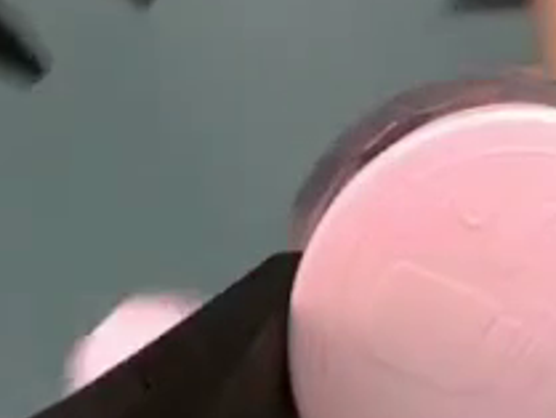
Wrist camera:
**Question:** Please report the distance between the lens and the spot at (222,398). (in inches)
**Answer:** Looks like 2.9 in.

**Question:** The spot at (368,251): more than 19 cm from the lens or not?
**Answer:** no

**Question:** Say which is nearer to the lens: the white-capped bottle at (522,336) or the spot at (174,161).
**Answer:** The white-capped bottle at (522,336) is closest.

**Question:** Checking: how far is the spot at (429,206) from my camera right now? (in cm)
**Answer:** 8.6 cm.

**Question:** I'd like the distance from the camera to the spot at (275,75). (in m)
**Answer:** Roughly 0.390 m from the viewpoint.

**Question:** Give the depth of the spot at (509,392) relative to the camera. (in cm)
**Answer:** Around 8.5 cm.

